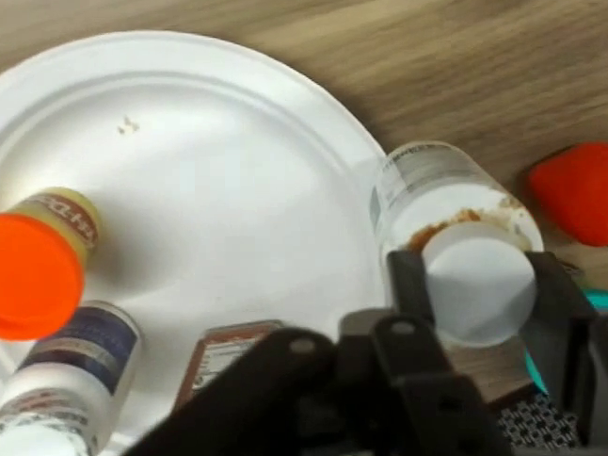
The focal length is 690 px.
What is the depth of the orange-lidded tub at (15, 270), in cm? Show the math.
Actual span ≈ 5.0 cm
Edge pixels: (4, 213), (55, 331)
Apparent span = √((55 - 4)² + (331 - 213)²) = 129 px
Distance from the camera = focal length × actual span / apparent span = 690 × 5.0 / 129 = 26.7 cm
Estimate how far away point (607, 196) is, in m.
0.269
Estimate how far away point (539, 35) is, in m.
0.288
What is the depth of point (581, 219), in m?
0.275
